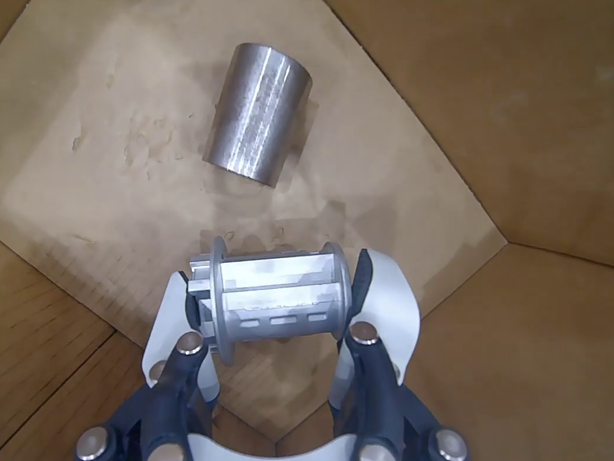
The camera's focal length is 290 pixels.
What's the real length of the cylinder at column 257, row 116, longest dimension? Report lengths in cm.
5.5 cm.
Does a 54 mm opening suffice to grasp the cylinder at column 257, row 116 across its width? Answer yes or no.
yes
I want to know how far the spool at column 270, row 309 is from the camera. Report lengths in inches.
Depth: 4.2 in.
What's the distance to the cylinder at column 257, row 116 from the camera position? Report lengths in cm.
It's roughly 12.6 cm from the lens.
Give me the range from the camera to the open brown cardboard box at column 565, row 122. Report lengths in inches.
Close to 3.4 in.
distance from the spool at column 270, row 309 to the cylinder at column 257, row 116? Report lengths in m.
It's about 0.085 m.
